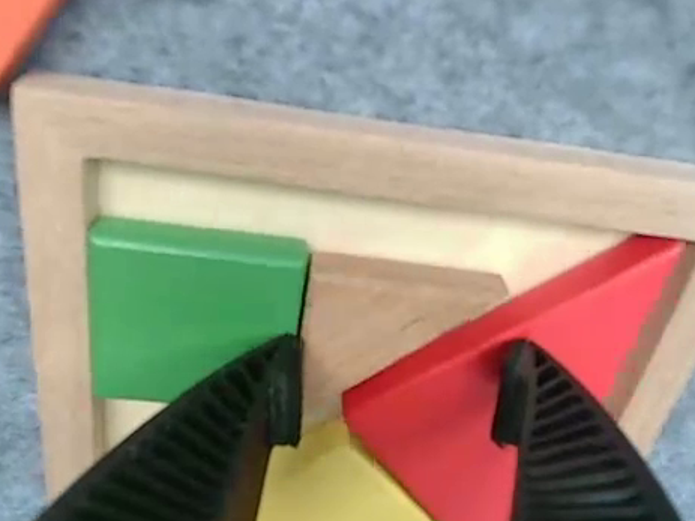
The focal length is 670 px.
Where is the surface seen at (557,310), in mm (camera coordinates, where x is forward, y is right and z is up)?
(119, 37, -9)

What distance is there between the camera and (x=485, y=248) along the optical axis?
0.119 metres

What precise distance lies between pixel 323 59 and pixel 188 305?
0.047 metres

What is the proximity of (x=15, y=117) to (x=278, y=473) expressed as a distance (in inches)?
3.28

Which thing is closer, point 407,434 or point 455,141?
point 455,141

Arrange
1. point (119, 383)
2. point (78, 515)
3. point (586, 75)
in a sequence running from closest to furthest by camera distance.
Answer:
point (78, 515)
point (586, 75)
point (119, 383)

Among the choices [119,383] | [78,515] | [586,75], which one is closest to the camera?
[78,515]

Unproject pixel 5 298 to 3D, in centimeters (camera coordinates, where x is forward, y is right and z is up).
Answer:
(12.4, -6.2, -0.7)

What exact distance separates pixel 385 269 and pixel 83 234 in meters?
0.050

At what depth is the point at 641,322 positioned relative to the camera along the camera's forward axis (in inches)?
4.91

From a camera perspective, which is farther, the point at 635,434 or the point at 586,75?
the point at 635,434

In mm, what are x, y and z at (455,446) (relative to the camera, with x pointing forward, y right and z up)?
(135, 21, -36)

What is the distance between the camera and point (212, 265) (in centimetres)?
11.1

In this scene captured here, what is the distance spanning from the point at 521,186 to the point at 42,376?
9.0cm

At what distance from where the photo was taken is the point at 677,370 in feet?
0.418

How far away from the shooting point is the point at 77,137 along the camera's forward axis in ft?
0.324

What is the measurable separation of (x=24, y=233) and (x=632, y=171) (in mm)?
96

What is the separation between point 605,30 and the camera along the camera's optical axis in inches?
3.95

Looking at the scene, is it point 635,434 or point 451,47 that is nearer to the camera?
point 451,47

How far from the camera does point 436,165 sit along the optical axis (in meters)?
0.103

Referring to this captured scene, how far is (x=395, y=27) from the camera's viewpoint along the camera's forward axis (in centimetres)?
9.9

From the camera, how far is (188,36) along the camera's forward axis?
99 millimetres

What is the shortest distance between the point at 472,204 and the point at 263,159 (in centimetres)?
3.3
